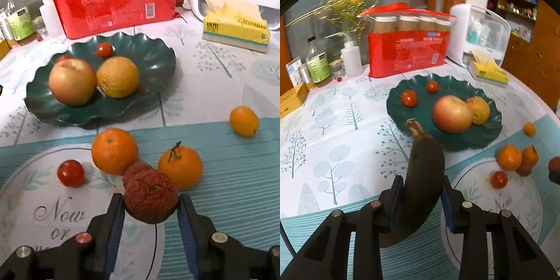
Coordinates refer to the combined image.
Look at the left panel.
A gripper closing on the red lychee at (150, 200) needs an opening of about 1.2 in.
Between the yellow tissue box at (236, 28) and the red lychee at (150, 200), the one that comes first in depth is the red lychee.
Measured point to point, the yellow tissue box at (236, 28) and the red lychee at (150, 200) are 14.3 in apart.
